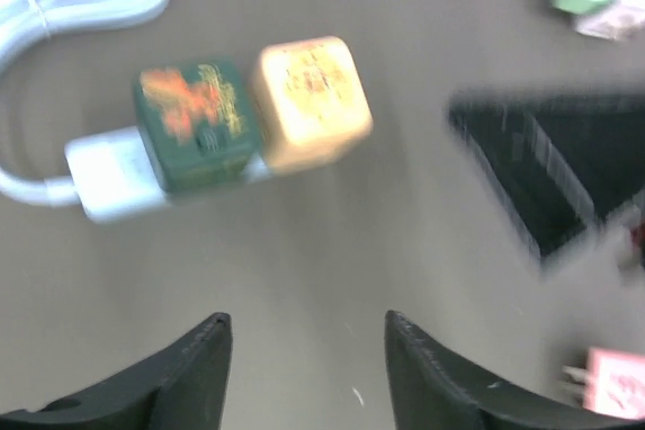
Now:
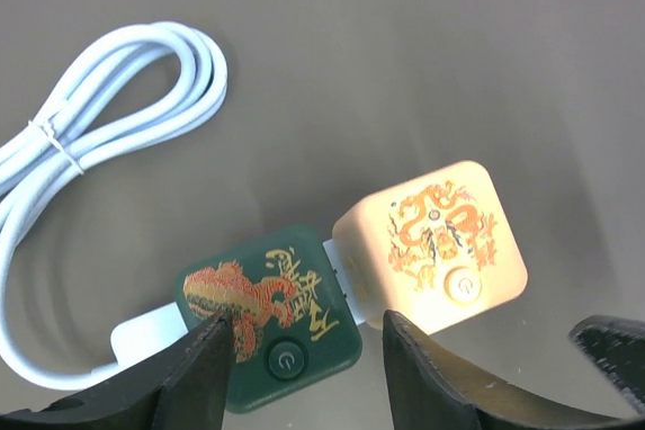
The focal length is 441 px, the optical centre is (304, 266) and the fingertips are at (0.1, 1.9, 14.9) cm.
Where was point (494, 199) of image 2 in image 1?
[350, 62]
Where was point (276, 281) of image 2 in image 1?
[204, 84]
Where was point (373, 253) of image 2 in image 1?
[272, 84]
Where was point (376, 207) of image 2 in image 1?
[275, 55]
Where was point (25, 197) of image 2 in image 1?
out of view
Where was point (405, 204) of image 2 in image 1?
[294, 56]
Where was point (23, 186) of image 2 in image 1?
out of view
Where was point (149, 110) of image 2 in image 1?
out of view
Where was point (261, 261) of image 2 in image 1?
[195, 70]
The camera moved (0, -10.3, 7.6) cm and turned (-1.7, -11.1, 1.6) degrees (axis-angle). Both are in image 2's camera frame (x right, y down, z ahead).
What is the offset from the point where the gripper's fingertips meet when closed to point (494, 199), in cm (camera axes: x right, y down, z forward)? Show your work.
Same point in image 1: (350, 62)
Lens distortion: small
Without the rotation = (350, 62) rotated by (1.7, 11.1, -1.6) degrees = (434, 35)
Disparity in y = 35 - 199 = -164 px
Pixels from centre = 35 - 266 = -231 px
Depth = (focal length * move down - pixels from centre * move ahead) / disparity = (441 * (-10.3) - (-231) * 7.6) / (-164) = (-4542.3 - (-1755.6)) / (-164) = -2786.7 / (-164) = 17.0 cm
Right of the camera = (x - centre x) * depth / focal length = (494 - 304) * 17.0 / 441 = 7.3 cm
Down from the camera = (y - centre y) * depth / focal length = (199 - 266) * 17.0 / 441 = -2.6 cm
From the fingertips = (right, down, depth) - fingertips = (7.3, -2.6, 17.0) - (0.1, 1.9, 14.9) = (7.2, -4.5, 2.1) cm
Between the fingers? no
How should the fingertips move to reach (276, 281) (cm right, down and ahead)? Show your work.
Same point in image 1: (204, 84)
Lens distortion: small
Without the rotation = (204, 84) rotated by (1.7, 11.1, -1.6) degrees = (285, 75)
Disparity in y = 75 - 281 = -206 px
Pixels from centre = 75 - 266 = -191 px
Depth = (focal length * move down - pixels from centre * move ahead) / disparity = (441 * (-10.3) - (-191) * 7.6) / (-206) = (-4542.3 - (-1451.6)) / (-206) = -3090.7 / (-206) = 15.0 cm
Right of the camera = (x - centre x) * depth / focal length = (276 - 304) * 15.0 / 441 = -1.0 cm
Down from the camera = (y - centre y) * depth / focal length = (281 - 266) * 15.0 / 441 = 0.5 cm
From the fingertips = (right, down, depth) - fingertips = (-1.0, 0.5, 15.0) - (0.1, 1.9, 14.9) = (-1.1, -1.4, 0.1) cm
Between the fingers? maybe
